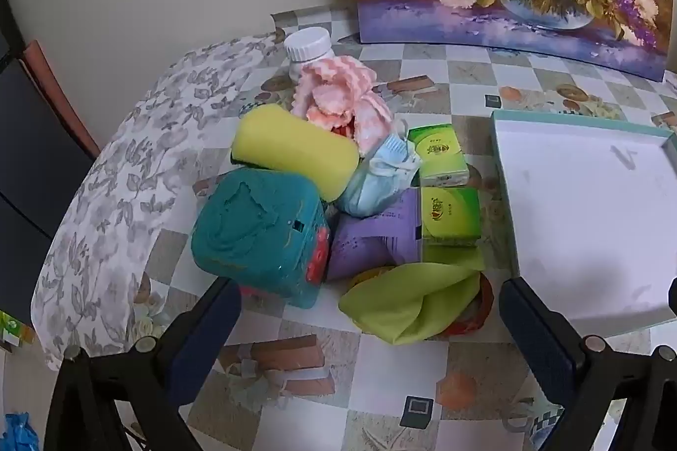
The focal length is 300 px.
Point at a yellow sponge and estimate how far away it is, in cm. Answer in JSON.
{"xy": [272, 139], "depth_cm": 20.7}
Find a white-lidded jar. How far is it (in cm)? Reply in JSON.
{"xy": [308, 45], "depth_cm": 27.8}
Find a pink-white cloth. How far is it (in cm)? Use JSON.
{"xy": [333, 94], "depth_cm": 26.6}
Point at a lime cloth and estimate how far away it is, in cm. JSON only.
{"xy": [407, 304], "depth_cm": 18.0}
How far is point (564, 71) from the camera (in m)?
0.370
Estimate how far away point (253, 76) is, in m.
0.449
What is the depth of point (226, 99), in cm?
42.4
